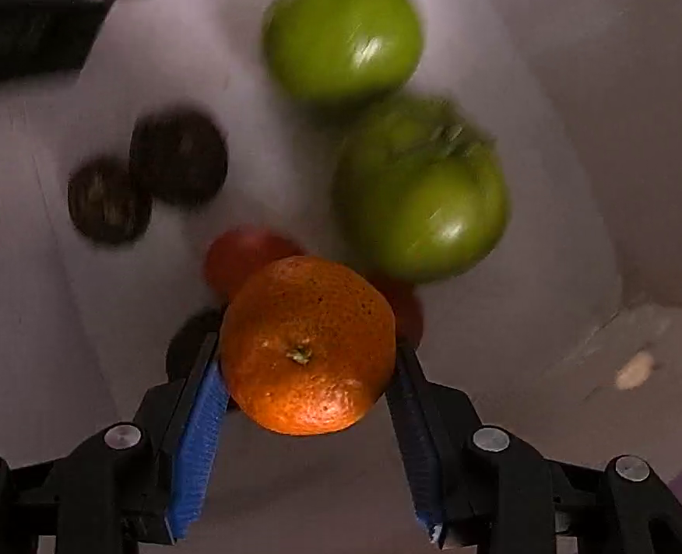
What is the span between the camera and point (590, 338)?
0.193 m

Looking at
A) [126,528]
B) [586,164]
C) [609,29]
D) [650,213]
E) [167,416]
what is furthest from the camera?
[586,164]

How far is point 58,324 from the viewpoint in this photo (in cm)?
17.9

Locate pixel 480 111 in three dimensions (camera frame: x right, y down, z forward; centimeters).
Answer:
(6.2, -7.1, 19.6)

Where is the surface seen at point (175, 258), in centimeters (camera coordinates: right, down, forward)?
(-7.0, -0.7, 19.4)

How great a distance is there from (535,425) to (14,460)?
18.3 cm

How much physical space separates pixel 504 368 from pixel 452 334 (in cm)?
2.9

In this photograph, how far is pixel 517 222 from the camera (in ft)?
0.643

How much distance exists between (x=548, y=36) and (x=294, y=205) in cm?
13.2

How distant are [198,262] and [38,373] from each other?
0.081 metres

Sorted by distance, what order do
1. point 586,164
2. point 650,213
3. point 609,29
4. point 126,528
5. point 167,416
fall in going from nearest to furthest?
point 126,528 < point 167,416 < point 609,29 < point 650,213 < point 586,164

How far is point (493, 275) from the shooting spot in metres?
0.196

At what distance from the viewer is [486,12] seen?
196mm

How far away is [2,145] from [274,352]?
0.578 ft

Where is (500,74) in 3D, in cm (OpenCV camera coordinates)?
(7.4, -9.0, 19.6)

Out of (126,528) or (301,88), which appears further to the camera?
(301,88)

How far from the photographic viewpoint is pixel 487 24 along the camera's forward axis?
7.71 inches

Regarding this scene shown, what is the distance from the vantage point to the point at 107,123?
0.634 ft

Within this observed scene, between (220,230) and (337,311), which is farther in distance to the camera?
(220,230)

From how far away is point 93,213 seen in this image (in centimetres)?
17.1

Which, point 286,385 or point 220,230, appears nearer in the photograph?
point 286,385

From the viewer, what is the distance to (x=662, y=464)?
104mm

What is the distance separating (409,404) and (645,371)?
0.370ft
